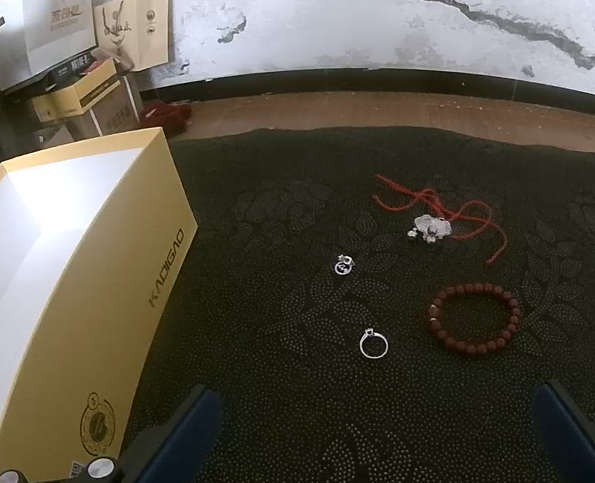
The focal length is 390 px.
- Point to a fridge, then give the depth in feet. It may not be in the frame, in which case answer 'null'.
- null
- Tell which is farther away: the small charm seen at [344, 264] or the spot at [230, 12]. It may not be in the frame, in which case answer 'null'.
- Comparing the spot at [230, 12] and the small charm seen at [344, 264], the more distant object is the spot at [230, 12].
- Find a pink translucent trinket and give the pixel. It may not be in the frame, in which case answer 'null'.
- null
